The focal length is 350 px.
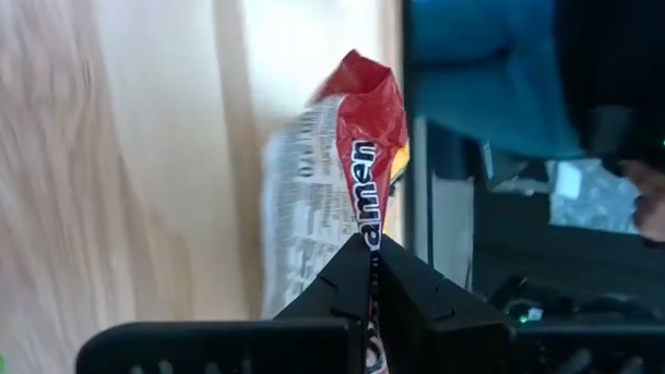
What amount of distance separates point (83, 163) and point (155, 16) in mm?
60

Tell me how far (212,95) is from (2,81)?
0.217ft

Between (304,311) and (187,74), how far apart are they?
118mm

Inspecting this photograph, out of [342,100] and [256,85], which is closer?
[342,100]

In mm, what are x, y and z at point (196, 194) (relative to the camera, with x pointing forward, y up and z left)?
(150, -3, 58)

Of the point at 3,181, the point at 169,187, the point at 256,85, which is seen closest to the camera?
the point at 3,181

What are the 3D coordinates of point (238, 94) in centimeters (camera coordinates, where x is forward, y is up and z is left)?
(16.0, 4.2, 4.2)

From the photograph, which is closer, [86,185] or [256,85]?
[86,185]

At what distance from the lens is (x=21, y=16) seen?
105 mm

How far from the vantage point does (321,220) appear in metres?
0.124

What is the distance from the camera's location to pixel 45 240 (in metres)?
0.113

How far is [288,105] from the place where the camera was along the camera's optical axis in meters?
0.183

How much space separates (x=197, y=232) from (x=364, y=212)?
0.084m

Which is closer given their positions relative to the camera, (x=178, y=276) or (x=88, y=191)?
(x=88, y=191)

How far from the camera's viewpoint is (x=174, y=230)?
0.144m

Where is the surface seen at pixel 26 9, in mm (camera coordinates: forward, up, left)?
(105, 53, 90)

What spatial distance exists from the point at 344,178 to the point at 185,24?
0.091 meters

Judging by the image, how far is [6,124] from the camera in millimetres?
104

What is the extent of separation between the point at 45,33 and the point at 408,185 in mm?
227

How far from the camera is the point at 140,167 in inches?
5.22

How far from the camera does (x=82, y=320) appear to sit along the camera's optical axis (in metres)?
0.123

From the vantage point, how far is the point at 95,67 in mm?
119

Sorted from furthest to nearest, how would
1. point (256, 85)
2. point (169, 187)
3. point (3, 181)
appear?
point (256, 85) > point (169, 187) > point (3, 181)
